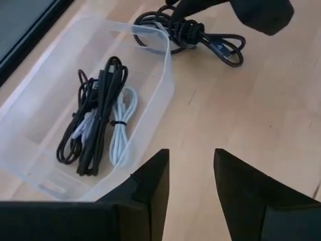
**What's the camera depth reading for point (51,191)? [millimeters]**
That's 277 millimetres.

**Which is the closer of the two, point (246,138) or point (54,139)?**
Going with point (246,138).

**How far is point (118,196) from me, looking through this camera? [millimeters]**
61 millimetres or so.

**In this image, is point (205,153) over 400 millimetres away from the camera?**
No.

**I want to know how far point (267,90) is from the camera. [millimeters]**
The camera is 284 millimetres from point (267,90).

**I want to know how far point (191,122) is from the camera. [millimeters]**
It's 287 millimetres away.

